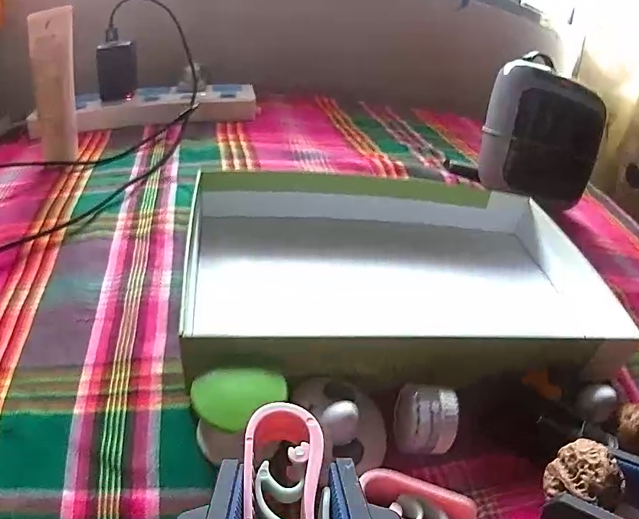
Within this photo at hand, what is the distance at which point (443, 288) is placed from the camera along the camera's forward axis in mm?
259

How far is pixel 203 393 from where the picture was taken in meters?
0.14

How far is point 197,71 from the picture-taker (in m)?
0.47

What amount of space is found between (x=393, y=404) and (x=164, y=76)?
55.1 centimetres

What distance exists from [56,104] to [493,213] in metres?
0.36

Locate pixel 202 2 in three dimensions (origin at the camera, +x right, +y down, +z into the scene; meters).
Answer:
(-0.146, -0.361, 0.523)

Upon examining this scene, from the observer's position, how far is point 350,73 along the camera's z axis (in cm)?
62.7

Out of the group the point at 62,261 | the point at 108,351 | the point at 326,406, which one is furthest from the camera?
the point at 62,261

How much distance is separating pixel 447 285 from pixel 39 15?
38.1 centimetres

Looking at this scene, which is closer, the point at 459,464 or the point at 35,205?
the point at 459,464

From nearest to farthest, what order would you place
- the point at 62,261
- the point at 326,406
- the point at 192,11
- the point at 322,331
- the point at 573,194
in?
the point at 326,406 → the point at 322,331 → the point at 62,261 → the point at 573,194 → the point at 192,11

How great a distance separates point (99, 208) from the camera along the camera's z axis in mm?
286

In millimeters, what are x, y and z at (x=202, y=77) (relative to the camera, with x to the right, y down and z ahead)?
(-132, -223, 489)

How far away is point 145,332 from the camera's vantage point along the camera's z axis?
0.20m

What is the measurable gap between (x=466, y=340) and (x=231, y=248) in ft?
0.48

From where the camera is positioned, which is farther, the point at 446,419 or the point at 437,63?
the point at 437,63

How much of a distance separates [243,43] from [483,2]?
38.8cm

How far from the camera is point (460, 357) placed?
18.2 centimetres

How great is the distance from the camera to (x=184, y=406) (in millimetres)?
169

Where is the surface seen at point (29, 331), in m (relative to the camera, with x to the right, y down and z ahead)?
(-0.148, 0.030, 0.191)

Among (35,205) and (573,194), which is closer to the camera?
(35,205)

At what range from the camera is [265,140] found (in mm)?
420

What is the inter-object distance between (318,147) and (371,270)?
201 mm
